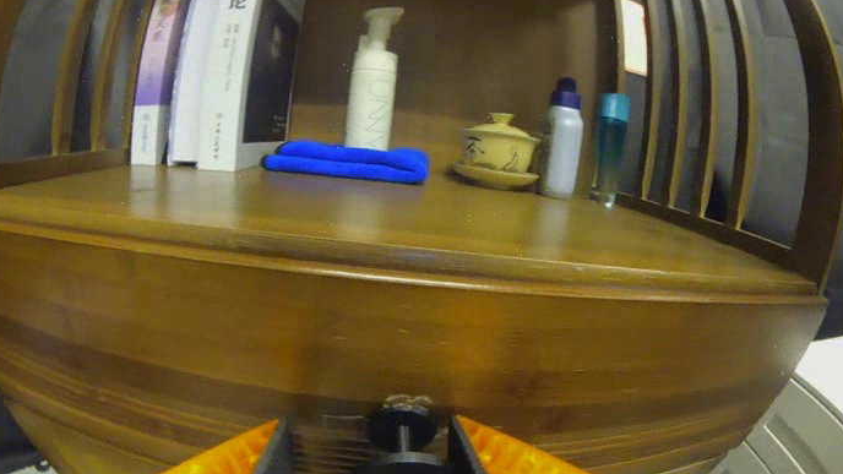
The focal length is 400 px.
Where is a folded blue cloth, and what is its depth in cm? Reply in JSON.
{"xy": [348, 162], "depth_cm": 32.1}
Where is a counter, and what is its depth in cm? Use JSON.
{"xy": [308, 221], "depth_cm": 15.7}
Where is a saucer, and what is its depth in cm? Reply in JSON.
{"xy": [498, 179], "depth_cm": 35.0}
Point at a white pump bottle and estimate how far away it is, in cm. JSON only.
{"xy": [371, 87], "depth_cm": 33.8}
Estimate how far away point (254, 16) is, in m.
0.261
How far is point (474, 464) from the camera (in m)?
0.101
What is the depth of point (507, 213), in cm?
22.7
